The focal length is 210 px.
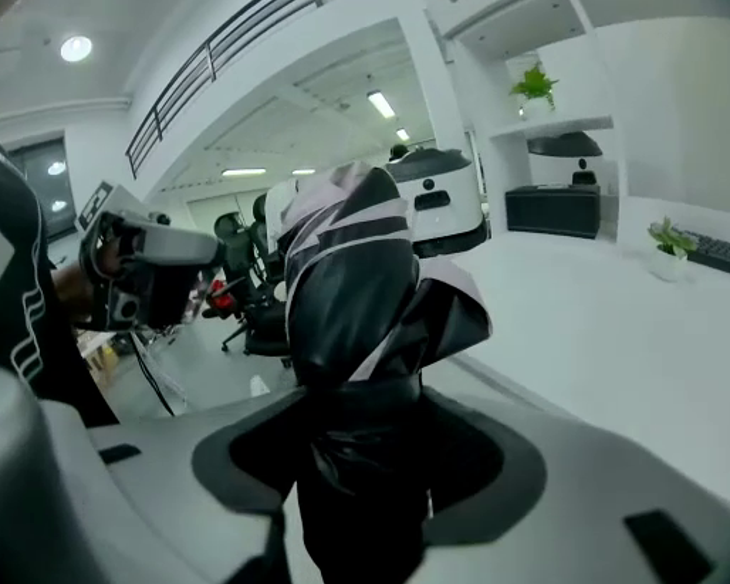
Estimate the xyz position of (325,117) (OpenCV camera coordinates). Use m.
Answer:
(-0.634, -2.802, 2.833)

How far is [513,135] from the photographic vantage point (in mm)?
361

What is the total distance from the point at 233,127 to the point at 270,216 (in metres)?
2.496

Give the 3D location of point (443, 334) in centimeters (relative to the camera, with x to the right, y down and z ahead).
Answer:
(3.2, 1.8, 8.4)

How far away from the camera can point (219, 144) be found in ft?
8.231

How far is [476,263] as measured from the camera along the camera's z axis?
1.256 feet

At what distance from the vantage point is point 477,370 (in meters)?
0.193

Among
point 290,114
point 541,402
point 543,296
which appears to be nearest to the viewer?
point 541,402

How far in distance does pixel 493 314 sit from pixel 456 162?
88.6cm

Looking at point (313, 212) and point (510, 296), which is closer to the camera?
point (313, 212)

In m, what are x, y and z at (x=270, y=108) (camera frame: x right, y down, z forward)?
(-1.245, -2.389, 2.145)

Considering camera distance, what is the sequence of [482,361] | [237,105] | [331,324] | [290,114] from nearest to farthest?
[331,324] < [482,361] < [237,105] < [290,114]

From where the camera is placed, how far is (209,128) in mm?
1869

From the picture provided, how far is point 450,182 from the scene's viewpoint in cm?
85.3

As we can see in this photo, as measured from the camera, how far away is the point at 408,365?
8.0 centimetres

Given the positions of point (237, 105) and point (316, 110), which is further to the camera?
point (316, 110)

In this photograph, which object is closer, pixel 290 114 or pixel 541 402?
pixel 541 402

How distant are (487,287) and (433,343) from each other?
26.8 centimetres

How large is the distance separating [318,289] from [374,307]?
0.023 m

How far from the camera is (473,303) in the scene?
0.084 metres

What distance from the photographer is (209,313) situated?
1.642 meters

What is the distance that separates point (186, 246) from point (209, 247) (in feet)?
0.060

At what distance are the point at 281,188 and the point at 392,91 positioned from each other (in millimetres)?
2886
